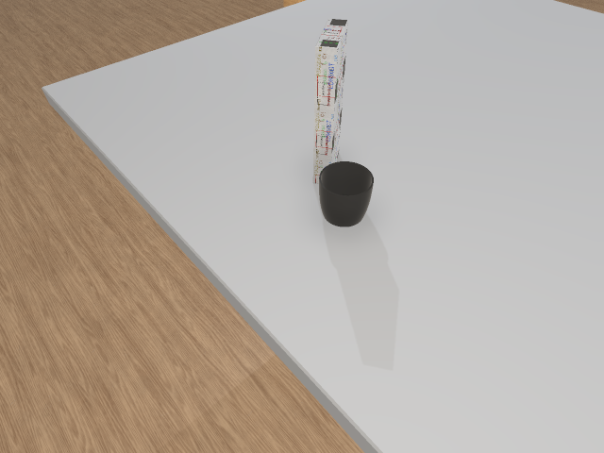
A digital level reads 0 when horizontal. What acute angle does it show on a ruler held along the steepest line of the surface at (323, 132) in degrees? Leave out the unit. 90
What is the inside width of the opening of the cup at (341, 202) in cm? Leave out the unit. 5.1
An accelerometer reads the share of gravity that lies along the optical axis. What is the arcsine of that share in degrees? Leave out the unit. 47
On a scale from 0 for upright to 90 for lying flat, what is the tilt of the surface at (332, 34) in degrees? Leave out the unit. 90
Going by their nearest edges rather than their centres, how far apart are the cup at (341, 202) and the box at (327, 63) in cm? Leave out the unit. 1.7
